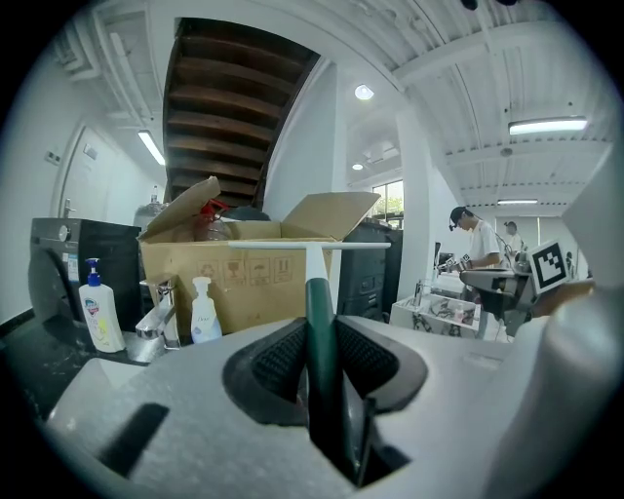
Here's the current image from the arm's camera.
| depth to the point at (228, 259) | 30.5 centimetres |
| closest between the point at (206, 235) and the point at (420, 218) | the point at (206, 235) |
| the point at (290, 203) behind the point at (340, 143) (depth) | 47.1 centimetres |
| the point at (420, 218)–the point at (228, 259) distance | 135.6 centimetres |
| depth reading for the point at (395, 255) | 137.2 centimetres |
| the point at (446, 215) z-depth | 400.5 centimetres |
